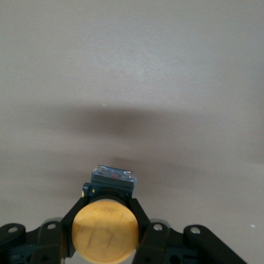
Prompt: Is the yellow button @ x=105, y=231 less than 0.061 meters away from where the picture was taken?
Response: no

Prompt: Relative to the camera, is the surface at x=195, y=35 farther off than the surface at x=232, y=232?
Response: no

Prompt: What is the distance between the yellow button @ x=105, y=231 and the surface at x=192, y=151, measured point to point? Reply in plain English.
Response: Straight-line distance, the yellow button @ x=105, y=231 to the surface at x=192, y=151: 0.163 meters.

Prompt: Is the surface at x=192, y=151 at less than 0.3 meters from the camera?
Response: yes

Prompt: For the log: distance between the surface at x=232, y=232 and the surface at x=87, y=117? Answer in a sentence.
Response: As the crow flies, the surface at x=232, y=232 to the surface at x=87, y=117 is 0.230 meters.

